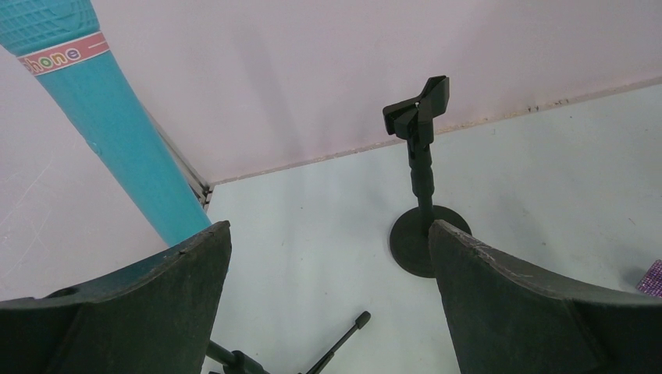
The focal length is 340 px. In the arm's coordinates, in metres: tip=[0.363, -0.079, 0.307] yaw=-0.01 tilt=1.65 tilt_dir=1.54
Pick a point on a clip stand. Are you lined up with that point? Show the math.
Clip stand: pixel (422, 156)
Going straight down, the gripper lands: below the image
Offset right in the image ≈ 0.060 m
Offset up in the image ≈ 0.168 m
Image right, in the arm's axes = (cos(yaw), sin(yaw)) = (cos(-0.01), sin(-0.01)) = (1.000, -0.010)
Image up, in the arm's axes = (-sin(yaw), cos(yaw)) = (0.010, 1.000)
Move = offset right * image right + offset up * image up = 0.060 * (1.000, -0.010) + 0.168 * (0.010, 1.000) = (0.062, 0.167) m
Goal = tip + move = (0.363, -0.079) + (0.062, 0.167) = (0.425, 0.088) m
Length of the move = sqrt(0.062^2 + 0.167^2) = 0.178 m
Lined up (within 0.02 m)? 0.178 >= 0.02, so no
